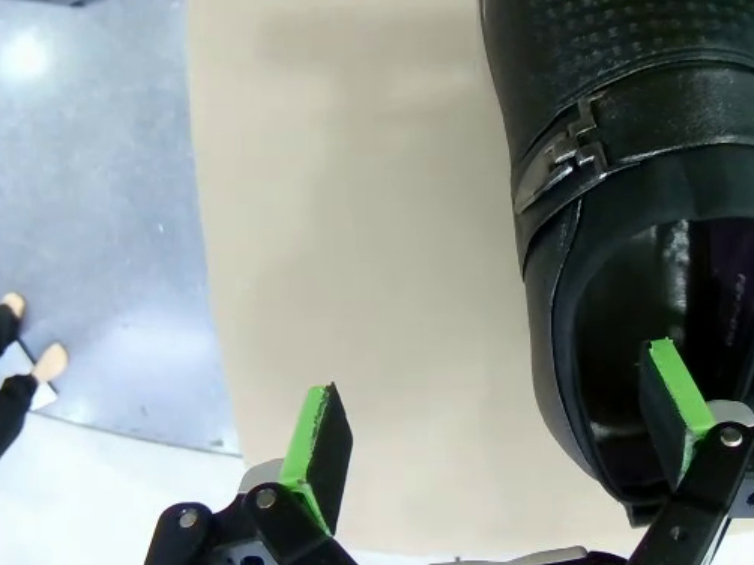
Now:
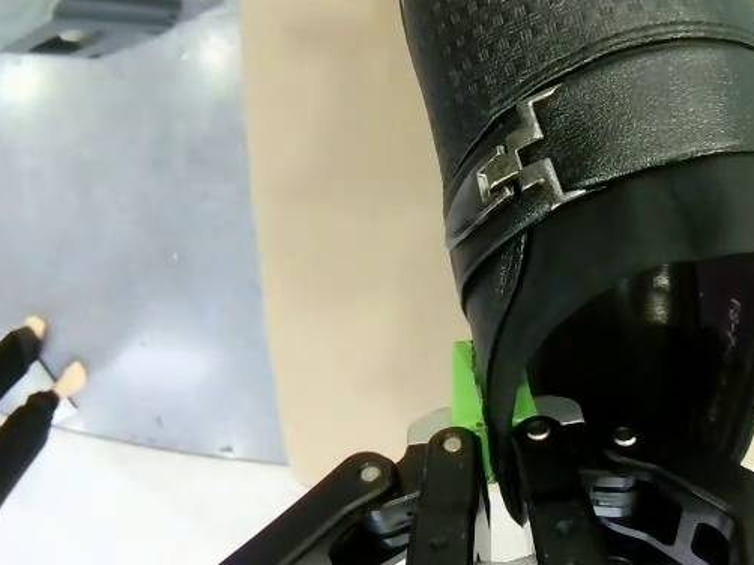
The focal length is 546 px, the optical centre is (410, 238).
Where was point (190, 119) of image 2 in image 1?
[180, 73]
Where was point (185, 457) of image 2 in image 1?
[171, 451]
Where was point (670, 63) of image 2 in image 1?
moved
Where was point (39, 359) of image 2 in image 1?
[18, 341]
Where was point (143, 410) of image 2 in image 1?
[127, 399]
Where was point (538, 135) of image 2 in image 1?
moved
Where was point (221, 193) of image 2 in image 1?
hidden
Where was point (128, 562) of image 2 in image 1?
[113, 557]
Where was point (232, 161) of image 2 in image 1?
hidden
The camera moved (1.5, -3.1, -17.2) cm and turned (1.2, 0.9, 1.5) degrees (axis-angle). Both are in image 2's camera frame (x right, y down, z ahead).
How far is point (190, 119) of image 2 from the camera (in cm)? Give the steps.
Same point in image 1: (180, 73)
Lens distortion: too large to triangulate
Depth by eye ~ 127.6 cm
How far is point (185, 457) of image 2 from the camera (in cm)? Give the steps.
Same point in image 1: (171, 451)
Lens distortion: too large to triangulate
Depth by eye ~ 165.9 cm
